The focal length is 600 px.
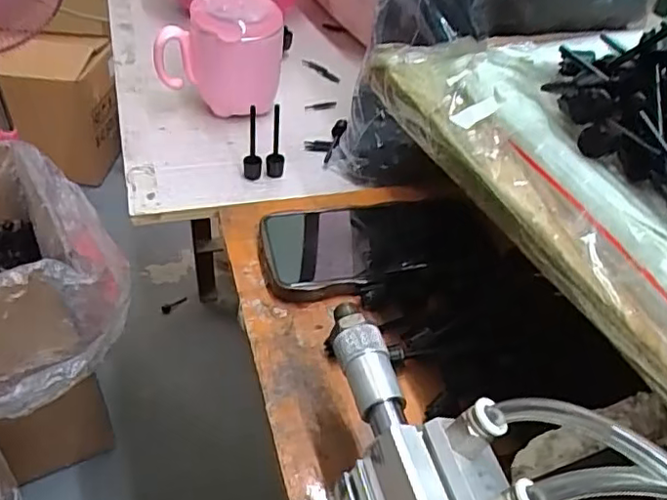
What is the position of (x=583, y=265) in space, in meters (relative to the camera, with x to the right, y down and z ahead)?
(0.098, 0.006, 0.237)

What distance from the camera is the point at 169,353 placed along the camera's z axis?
1.33m

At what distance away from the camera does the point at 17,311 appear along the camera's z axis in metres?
0.77

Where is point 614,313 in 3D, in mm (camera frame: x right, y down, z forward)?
(103, 23, 221)

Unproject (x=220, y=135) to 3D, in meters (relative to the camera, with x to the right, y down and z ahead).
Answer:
(-0.102, -0.104, 0.544)

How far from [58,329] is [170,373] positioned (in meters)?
0.55

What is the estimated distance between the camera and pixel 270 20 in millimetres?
516

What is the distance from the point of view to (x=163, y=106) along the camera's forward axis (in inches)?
22.00

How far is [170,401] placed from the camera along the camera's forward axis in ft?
4.46

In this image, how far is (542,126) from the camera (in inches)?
11.34

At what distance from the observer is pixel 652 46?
0.955 feet

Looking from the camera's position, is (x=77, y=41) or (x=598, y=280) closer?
(x=598, y=280)

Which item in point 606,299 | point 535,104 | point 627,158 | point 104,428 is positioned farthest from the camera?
point 104,428

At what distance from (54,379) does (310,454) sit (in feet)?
1.93

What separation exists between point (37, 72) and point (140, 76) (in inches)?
36.90

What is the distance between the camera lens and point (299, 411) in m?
0.34

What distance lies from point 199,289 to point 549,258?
114.5 centimetres

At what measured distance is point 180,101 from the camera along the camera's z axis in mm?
560

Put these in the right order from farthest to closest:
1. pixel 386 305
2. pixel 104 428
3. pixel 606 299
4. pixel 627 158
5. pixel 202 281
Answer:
pixel 202 281 → pixel 104 428 → pixel 386 305 → pixel 627 158 → pixel 606 299

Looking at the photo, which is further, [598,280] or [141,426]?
[141,426]

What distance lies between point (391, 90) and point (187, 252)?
1.18m

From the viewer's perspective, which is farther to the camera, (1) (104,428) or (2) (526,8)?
(1) (104,428)

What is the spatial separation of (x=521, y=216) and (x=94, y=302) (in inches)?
27.69
